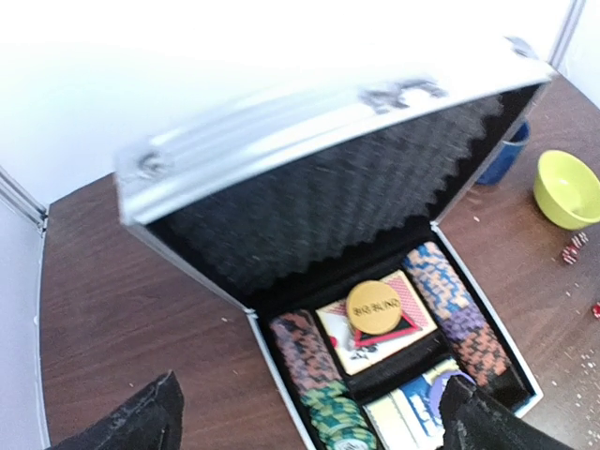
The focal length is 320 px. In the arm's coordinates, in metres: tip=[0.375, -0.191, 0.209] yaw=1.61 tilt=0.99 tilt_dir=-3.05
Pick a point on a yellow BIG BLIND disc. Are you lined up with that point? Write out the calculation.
Yellow BIG BLIND disc: pixel (373, 307)
Going straight down, the gripper lands at: (325, 406)
Offset right in the image ≈ 0.042 m
Offset up in the image ≈ 0.083 m
Image right, in the arm's axes = (cos(yaw), sin(yaw)) = (cos(1.61), sin(1.61)) = (-0.039, 0.999)
Image up, in the arm's axes = (-sin(yaw), cos(yaw)) = (-0.999, -0.039)
Move = offset right × image right + offset up × image up = 0.042 × (-0.039, 0.999) + 0.083 × (-0.999, -0.039) = (-0.085, 0.039) m
Target = tip + move = (0.375, -0.191) + (-0.085, 0.039) = (0.290, -0.152) m
Length of the move = √((-0.085)² + 0.039²) = 0.094 m
Lined up (within 0.02 m)? 0.094 ≥ 0.02, so no
